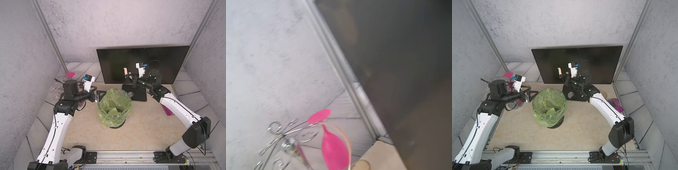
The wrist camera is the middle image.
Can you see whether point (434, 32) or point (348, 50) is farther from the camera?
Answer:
point (348, 50)
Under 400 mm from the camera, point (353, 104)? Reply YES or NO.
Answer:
NO
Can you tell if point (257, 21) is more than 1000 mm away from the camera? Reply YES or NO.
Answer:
NO
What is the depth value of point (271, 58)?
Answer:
That's 615 mm.
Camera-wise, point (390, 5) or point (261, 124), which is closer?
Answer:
Point (390, 5), I think.
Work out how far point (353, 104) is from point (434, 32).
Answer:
About 599 mm.
